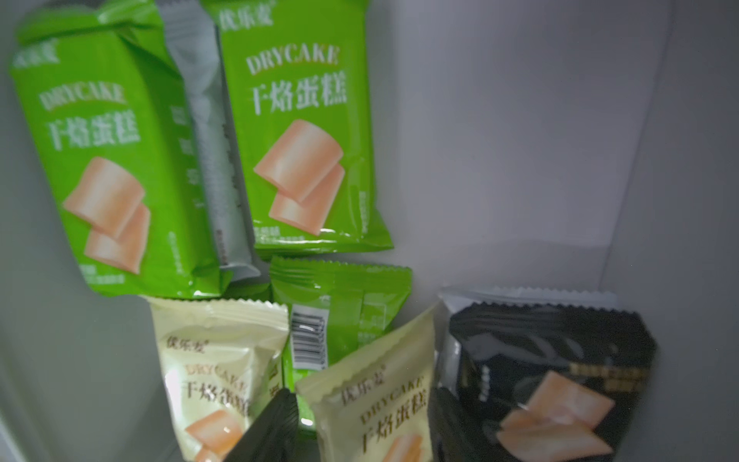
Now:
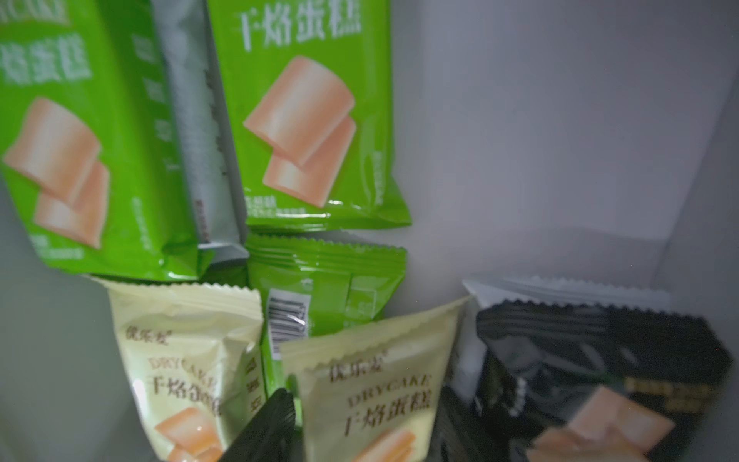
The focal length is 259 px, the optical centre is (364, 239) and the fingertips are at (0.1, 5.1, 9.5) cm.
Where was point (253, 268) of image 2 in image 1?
[278, 286]
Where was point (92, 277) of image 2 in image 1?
[136, 294]
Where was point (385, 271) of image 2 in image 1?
[393, 288]
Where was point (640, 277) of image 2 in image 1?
[589, 280]
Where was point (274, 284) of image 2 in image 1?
[296, 300]
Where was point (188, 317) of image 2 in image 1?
[223, 328]
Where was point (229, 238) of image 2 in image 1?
[243, 259]
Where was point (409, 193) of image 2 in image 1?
[391, 221]
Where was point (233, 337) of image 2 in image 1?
[262, 345]
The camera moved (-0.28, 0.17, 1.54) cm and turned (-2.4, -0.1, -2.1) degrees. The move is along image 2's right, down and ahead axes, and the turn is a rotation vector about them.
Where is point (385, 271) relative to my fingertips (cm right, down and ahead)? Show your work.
In image 1: (393, 288)
Lens distortion: small
Without the rotation = (393, 288) rotated by (2.4, 0.1, 2.1) degrees = (392, 278)
Disparity in x = 392 - 385 = 7 px, too small to triangulate
Depth by eye: about 8.1 cm
Right of the camera = (x - centre x) * depth / focal length = (385 - 364) * 8.1 / 259 = 0.7 cm
Down from the camera = (y - centre y) * depth / focal length = (271 - 239) * 8.1 / 259 = 1.0 cm
Offset = (right, down, depth) - fingertips = (0.7, 1.0, 8.1) - (0.1, 5.1, 9.5) = (0.6, -4.1, -1.4) cm
Would the fingertips close on that exact spot? no
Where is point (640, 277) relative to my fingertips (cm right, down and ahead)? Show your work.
In image 1: (589, 280)
Lens distortion: small
Without the rotation = (589, 280) rotated by (2.4, 0.1, 2.1) degrees = (587, 277)
Disparity in x = 587 - 640 = -53 px
Pixels from centre = 587 - 364 = 223 px
Depth = (focal length * move right - pixels from centre * move ahead) / disparity = (259 * (-0.28) - 223 * 1.54) / (-53) = (-72.52 - 343.42) / (-53) = -415.94 / (-53) = 7.8 cm
Right of the camera = (x - centre x) * depth / focal length = (640 - 364) * 7.8 / 259 = 8.3 cm
Down from the camera = (y - centre y) * depth / focal length = (277 - 239) * 7.8 / 259 = 1.1 cm
Offset = (right, down, depth) - fingertips = (8.3, 1.1, 7.8) - (0.1, 5.1, 9.5) = (8.2, -4.0, -1.7) cm
Would the fingertips close on that exact spot? no
